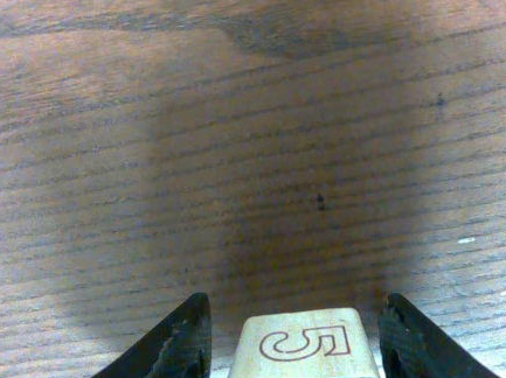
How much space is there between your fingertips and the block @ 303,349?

It's 1.6 cm.

